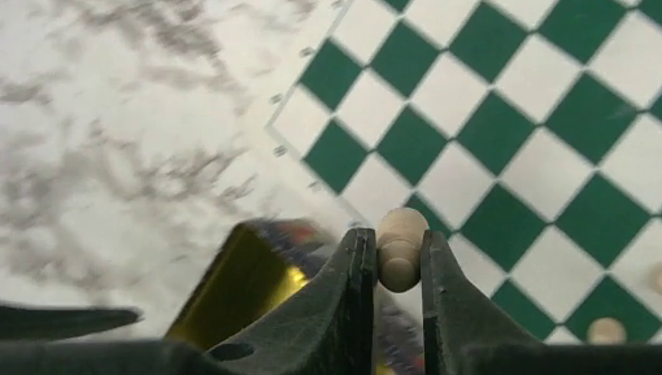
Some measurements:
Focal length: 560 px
<question>How do the surface at (582, 125) and the surface at (90, 288) compare, which is closer to the camera?</question>
<answer>the surface at (582, 125)</answer>
<question>Between the surface at (582, 125) and the surface at (121, 164), how far is it?</question>
<answer>35 centimeters</answer>
<question>Range to the surface at (121, 164)?</question>
<answer>47 centimeters</answer>
<question>I'd like to know which is nearer the camera: the surface at (497, 221) or the surface at (648, 151).</question>
<answer>the surface at (648, 151)</answer>
<question>What's the camera's distance to the surface at (645, 57)?</question>
<answer>26 centimeters</answer>
<question>How far is the surface at (94, 258) from where the picture was taken?</question>
<answer>48 centimeters</answer>
